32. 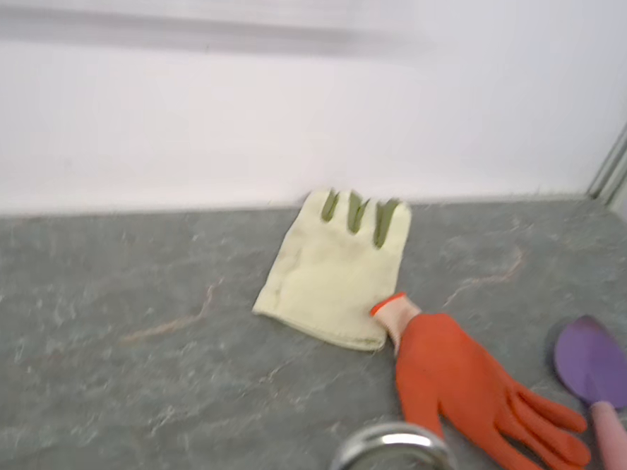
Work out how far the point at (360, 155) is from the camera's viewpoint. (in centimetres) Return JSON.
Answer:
{"value_cm": 66.2}
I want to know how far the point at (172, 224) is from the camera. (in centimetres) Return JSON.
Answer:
{"value_cm": 54.9}
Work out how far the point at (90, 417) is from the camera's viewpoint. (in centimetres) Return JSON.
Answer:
{"value_cm": 33.6}
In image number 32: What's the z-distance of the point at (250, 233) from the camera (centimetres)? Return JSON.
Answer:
{"value_cm": 56.1}
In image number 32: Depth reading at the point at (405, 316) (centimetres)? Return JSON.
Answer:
{"value_cm": 47.0}
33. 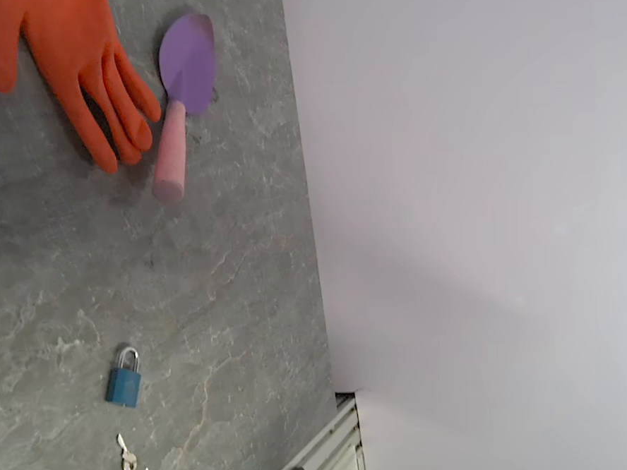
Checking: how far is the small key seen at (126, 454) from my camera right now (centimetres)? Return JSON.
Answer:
{"value_cm": 33.2}
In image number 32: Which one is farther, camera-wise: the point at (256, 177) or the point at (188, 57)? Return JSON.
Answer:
{"value": "point at (256, 177)"}
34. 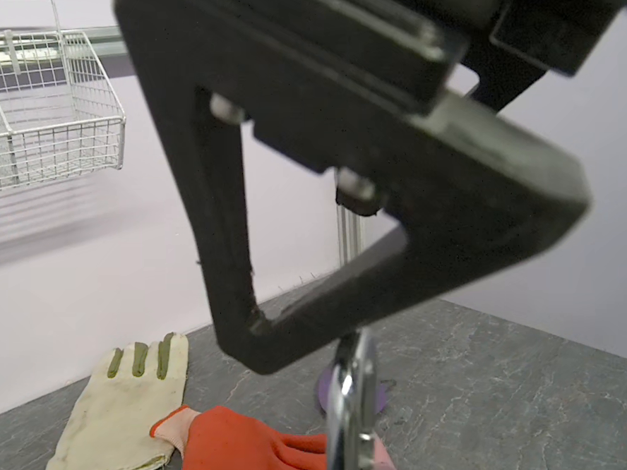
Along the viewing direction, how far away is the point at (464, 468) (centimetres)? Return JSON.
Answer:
{"value_cm": 41.7}
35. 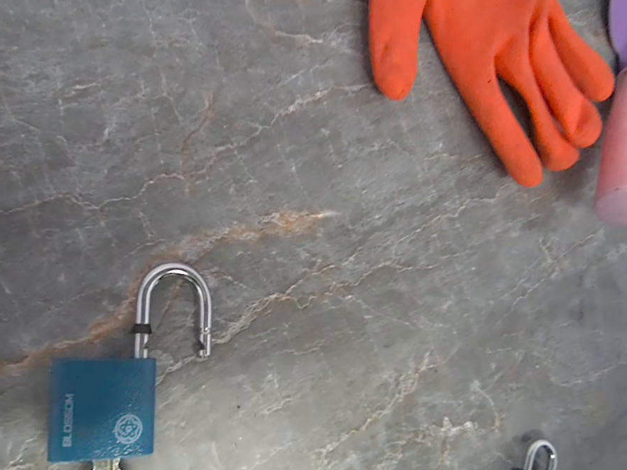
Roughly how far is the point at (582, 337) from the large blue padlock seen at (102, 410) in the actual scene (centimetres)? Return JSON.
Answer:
{"value_cm": 26.1}
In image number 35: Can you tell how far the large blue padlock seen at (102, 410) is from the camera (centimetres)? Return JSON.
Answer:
{"value_cm": 16.2}
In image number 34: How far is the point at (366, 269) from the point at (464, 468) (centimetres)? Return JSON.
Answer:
{"value_cm": 40.9}
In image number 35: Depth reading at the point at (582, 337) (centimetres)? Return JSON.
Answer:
{"value_cm": 28.4}
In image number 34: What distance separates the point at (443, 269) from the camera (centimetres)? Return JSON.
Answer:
{"value_cm": 6.7}
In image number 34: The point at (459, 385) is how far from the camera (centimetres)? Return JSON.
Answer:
{"value_cm": 53.2}
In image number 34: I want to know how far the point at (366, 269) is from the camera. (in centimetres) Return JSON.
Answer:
{"value_cm": 7.6}
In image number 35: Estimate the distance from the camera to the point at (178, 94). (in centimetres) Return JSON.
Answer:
{"value_cm": 21.1}
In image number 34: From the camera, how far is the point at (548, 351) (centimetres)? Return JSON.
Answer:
{"value_cm": 58.7}
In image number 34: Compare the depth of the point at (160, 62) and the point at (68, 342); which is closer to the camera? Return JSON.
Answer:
{"value": "point at (160, 62)"}
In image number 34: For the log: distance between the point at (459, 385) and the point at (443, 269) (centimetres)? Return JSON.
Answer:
{"value_cm": 51.0}
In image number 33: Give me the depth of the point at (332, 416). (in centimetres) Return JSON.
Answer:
{"value_cm": 68.8}
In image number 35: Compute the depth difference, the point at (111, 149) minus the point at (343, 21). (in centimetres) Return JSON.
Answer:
{"value_cm": -5.8}
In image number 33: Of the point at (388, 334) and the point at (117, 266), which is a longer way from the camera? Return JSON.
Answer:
{"value": "point at (388, 334)"}
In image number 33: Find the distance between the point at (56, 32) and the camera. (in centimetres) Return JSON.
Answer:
{"value_cm": 32.5}
